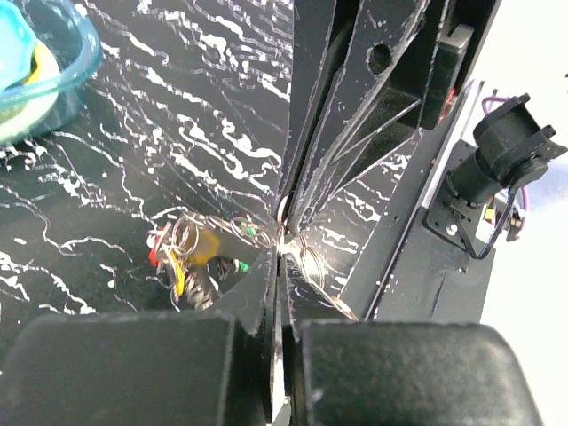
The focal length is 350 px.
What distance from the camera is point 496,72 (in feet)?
2.169

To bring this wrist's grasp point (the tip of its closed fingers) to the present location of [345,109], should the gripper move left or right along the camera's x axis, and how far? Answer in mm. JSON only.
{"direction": "right", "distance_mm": 24}

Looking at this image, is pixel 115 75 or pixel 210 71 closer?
pixel 115 75

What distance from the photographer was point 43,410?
29 mm

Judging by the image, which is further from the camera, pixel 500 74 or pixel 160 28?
pixel 500 74

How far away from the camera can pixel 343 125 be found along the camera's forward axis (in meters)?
0.127

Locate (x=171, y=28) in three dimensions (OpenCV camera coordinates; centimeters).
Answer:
(-17.2, -28.5, 52.0)

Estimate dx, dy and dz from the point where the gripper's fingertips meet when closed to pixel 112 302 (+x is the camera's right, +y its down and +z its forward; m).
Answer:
(-0.159, 0.061, 0.170)

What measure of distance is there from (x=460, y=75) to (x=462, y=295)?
345mm

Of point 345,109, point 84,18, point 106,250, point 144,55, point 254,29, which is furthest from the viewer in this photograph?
point 254,29

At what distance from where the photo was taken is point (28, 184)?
1.156 feet

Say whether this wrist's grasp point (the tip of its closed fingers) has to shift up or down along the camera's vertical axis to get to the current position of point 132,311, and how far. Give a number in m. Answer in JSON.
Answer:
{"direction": "down", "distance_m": 0.069}

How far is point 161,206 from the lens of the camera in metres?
0.378

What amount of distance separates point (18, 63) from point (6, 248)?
0.200 m

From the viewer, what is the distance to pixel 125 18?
0.507 meters

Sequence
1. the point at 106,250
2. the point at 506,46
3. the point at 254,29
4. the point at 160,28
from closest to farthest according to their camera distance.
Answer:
the point at 106,250 → the point at 160,28 → the point at 254,29 → the point at 506,46

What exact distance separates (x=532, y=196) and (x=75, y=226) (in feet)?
2.096

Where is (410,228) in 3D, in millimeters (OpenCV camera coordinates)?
(165, 16, 455)

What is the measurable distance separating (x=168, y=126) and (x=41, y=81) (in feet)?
0.461

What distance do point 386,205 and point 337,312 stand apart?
0.398 metres

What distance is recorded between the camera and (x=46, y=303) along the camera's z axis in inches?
12.00

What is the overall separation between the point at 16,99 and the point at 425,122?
34.1 cm

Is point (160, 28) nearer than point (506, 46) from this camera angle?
Yes

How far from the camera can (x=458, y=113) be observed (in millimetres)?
612

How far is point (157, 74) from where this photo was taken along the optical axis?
1.539 ft

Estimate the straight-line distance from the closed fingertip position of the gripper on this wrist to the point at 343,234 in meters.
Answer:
0.281

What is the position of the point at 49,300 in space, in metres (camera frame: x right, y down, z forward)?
(-0.212, 0.076, 0.307)
